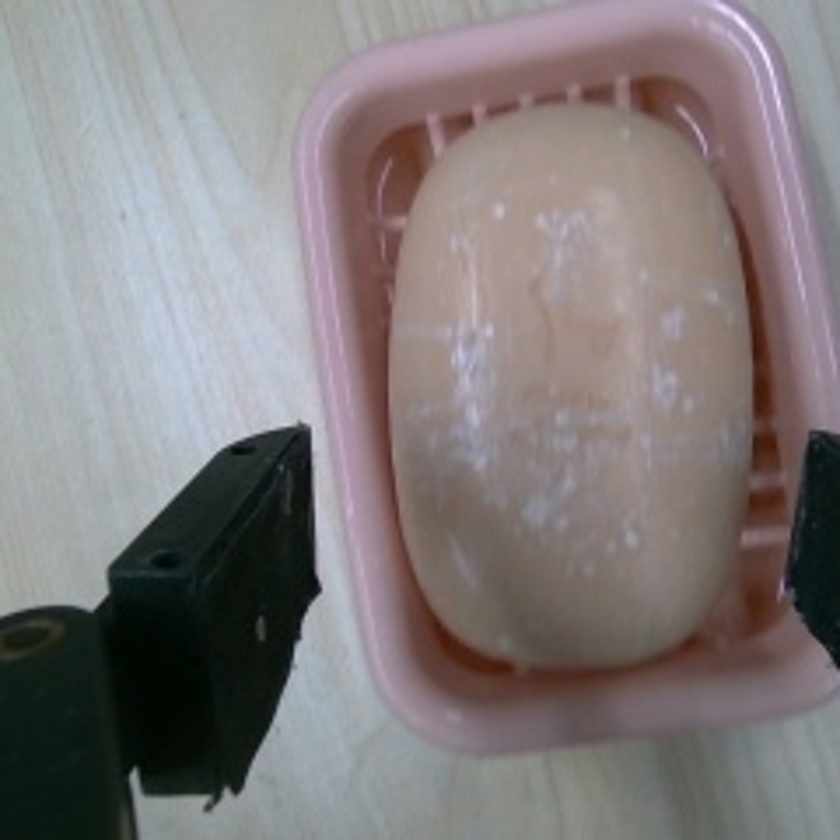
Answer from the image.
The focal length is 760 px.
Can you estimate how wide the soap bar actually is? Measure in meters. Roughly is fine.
0.06 metres
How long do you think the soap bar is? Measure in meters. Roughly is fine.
0.09 metres
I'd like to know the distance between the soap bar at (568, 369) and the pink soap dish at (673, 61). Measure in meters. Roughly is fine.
0.06 metres
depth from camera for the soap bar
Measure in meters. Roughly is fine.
0.11 metres
